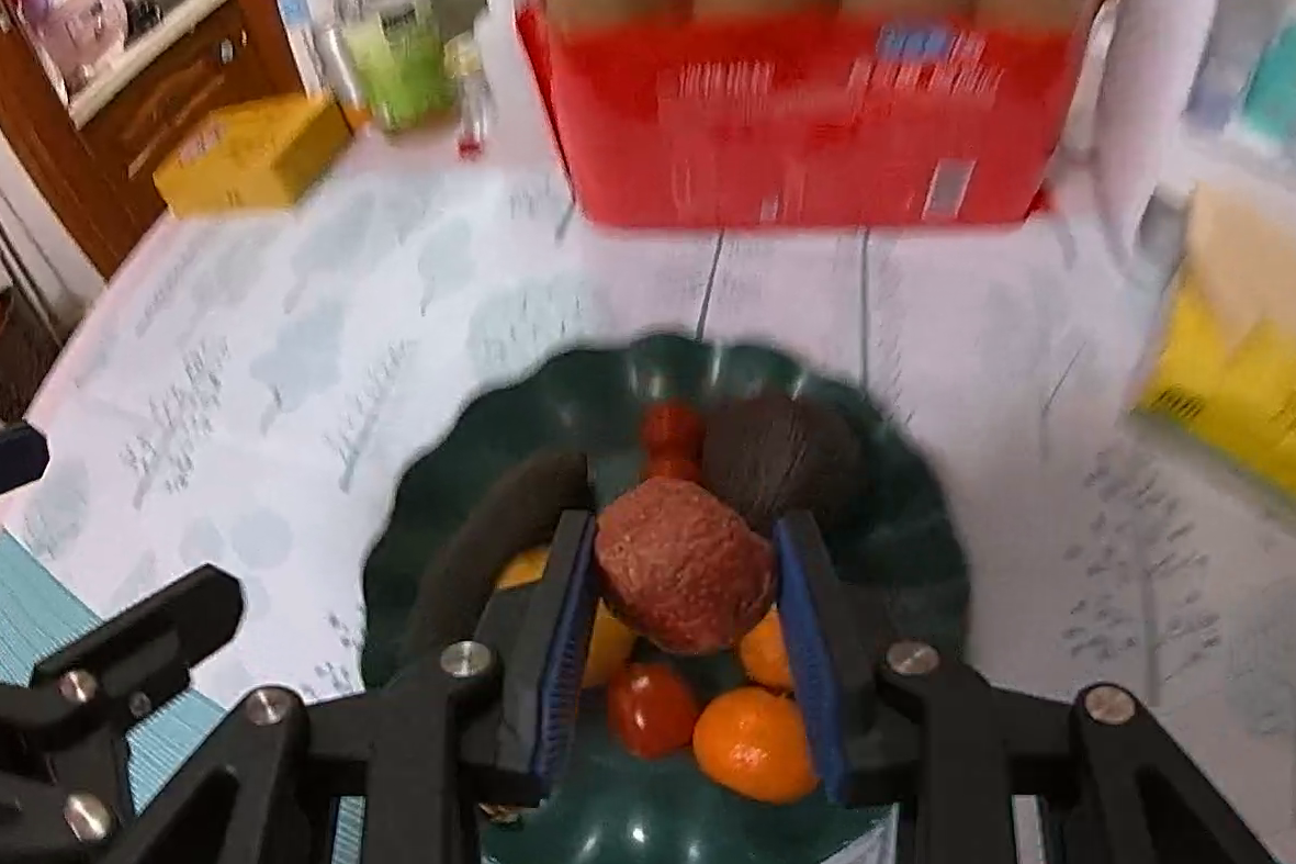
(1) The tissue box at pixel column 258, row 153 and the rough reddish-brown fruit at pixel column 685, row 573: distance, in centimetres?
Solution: 51.8 centimetres
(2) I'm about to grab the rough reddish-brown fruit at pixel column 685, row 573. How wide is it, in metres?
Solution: 0.033 metres
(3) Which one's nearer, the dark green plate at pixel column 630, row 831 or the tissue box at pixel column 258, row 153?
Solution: The dark green plate
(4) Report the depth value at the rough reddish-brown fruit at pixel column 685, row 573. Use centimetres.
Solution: 10.3 centimetres
